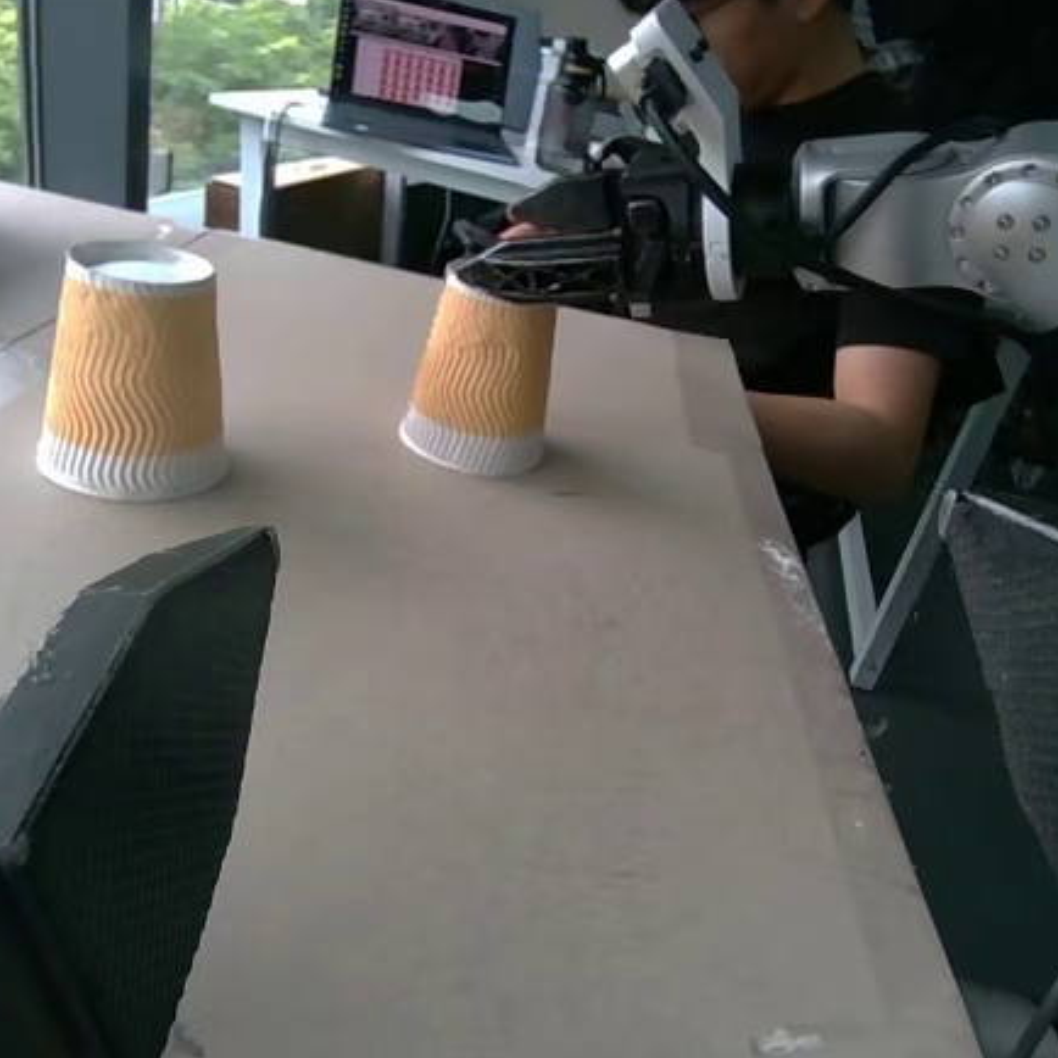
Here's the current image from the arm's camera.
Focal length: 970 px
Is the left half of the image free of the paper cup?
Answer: no
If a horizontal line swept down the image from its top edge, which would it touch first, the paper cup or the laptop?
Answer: the laptop
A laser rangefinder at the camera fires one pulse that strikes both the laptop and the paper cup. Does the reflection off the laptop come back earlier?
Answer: no
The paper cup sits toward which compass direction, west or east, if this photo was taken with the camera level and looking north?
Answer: west
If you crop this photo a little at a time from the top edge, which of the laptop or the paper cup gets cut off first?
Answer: the laptop
